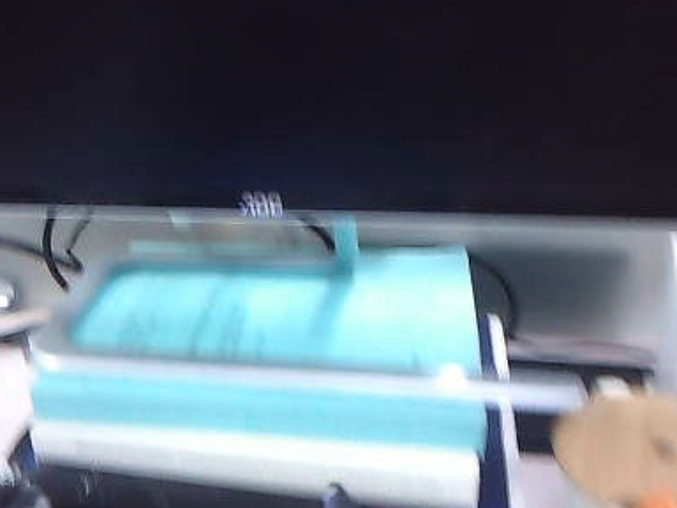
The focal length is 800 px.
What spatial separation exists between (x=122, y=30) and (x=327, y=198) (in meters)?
0.145

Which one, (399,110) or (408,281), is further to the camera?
(408,281)

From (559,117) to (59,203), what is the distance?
28.7cm

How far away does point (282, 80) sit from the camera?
1.376 feet

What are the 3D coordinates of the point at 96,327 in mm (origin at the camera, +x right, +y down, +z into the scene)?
(-152, 46, 497)

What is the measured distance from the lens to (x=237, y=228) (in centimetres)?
61.9

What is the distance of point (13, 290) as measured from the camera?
70.8 centimetres

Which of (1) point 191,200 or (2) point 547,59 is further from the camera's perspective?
(1) point 191,200

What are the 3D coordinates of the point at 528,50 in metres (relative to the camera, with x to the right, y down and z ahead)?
(0.094, -0.101, 0.402)

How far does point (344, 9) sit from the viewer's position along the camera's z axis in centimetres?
39.8

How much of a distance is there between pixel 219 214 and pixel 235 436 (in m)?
0.125

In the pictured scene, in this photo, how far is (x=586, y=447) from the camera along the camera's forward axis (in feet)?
1.435

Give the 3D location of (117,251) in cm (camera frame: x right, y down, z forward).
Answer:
(-16.5, -0.2, 58.8)

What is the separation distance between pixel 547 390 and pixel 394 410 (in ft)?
0.269

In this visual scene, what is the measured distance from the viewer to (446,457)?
0.437 meters

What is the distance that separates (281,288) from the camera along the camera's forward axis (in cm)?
53.9

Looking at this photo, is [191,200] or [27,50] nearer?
[27,50]

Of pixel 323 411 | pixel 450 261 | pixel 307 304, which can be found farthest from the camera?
pixel 450 261

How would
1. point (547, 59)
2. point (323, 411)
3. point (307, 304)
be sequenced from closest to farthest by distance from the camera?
1. point (547, 59)
2. point (323, 411)
3. point (307, 304)

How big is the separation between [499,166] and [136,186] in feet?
0.672

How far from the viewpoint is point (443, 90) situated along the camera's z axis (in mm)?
416

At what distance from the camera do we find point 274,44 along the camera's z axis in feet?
1.344

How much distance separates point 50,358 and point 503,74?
29.9 centimetres
